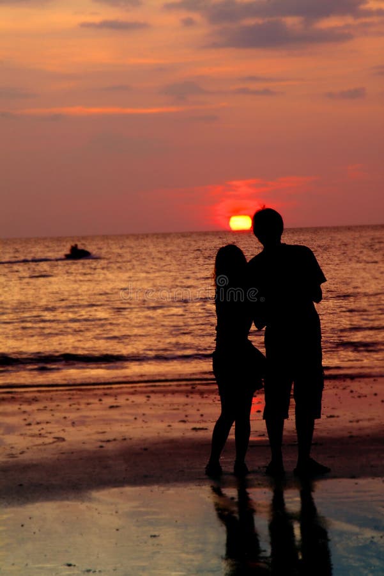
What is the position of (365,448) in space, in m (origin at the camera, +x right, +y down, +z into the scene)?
(1.54, 1.42, 13.64)

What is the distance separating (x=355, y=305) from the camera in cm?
6169

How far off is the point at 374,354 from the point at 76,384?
432 inches

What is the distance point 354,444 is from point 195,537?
5.06 meters

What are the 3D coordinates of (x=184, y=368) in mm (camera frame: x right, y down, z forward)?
(-152, 1600, 30406)

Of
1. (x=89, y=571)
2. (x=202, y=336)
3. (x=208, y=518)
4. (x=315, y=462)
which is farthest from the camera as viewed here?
(x=202, y=336)

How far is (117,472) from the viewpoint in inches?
489

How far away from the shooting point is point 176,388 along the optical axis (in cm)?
2205

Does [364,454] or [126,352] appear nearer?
[364,454]

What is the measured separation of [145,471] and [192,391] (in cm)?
895

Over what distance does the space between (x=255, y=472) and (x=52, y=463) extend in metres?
1.97

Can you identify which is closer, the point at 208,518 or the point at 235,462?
the point at 208,518

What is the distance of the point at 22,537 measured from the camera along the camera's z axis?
30.9ft

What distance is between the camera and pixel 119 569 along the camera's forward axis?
27.1 ft

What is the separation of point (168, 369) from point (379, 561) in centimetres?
2238

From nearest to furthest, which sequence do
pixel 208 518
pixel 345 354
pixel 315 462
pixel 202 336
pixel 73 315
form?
pixel 208 518, pixel 315 462, pixel 345 354, pixel 202 336, pixel 73 315

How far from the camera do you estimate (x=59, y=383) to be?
2680 cm

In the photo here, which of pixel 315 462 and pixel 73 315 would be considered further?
pixel 73 315

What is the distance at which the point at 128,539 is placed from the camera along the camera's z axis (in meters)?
9.17

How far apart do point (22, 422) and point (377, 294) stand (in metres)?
57.7

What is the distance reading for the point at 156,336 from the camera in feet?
148

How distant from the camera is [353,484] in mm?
11234

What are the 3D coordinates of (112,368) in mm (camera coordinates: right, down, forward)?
(-1652, 1686, 32031)
